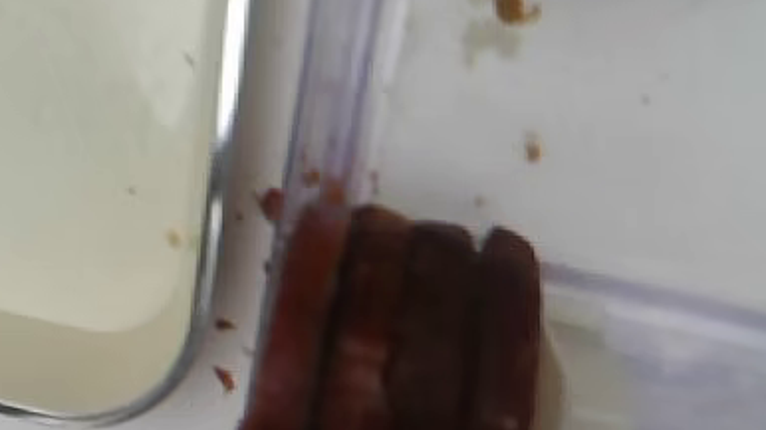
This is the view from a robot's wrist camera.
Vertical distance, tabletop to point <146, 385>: 23 millimeters
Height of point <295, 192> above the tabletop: 0 millimeters
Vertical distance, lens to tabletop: 187 millimeters
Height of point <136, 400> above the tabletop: 26 millimeters
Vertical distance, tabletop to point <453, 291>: 46 millimeters
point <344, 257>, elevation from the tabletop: 47 millimeters
